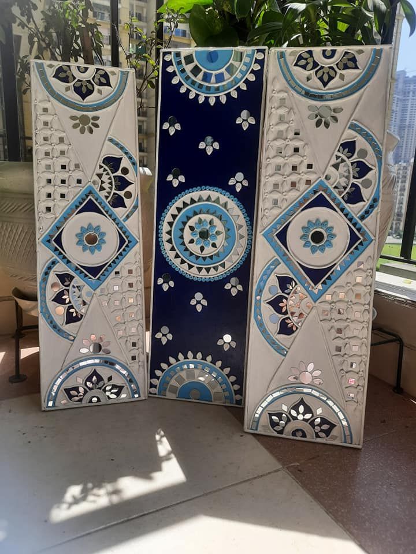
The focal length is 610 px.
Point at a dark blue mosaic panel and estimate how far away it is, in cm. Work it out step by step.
Location: (204, 221)
Opposite edges: (196, 400), (213, 51)
Apparent size = √((213 − 196)² + (400 − 51)²) = 349 px
True size ≈ 91.0 cm
Distance from the camera = focal length × true size / apparent size = 610 × 91.0 / 349 = 159.1 cm
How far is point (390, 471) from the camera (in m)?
1.426
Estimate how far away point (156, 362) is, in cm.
168.2
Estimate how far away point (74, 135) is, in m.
1.549
